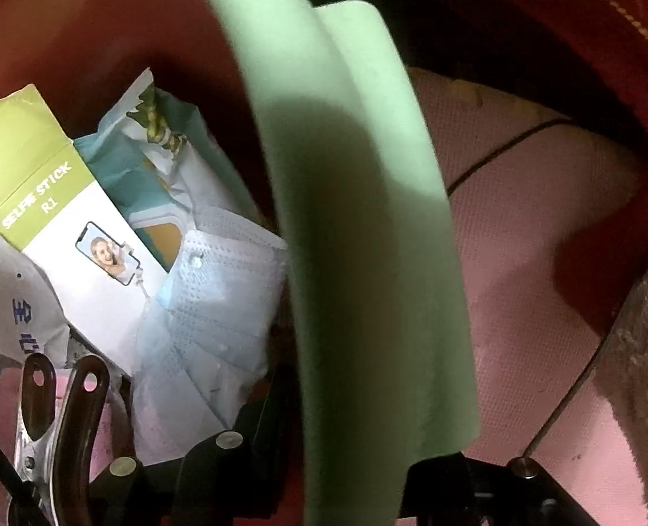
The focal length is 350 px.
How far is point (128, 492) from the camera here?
61 mm

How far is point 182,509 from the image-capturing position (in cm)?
5.8

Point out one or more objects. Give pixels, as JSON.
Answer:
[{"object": "face mask", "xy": [212, 311]}, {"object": "selfie stick box", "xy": [57, 209]}, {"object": "pink floor", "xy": [526, 254]}]

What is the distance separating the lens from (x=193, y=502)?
2.38 inches

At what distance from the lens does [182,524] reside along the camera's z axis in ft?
0.179
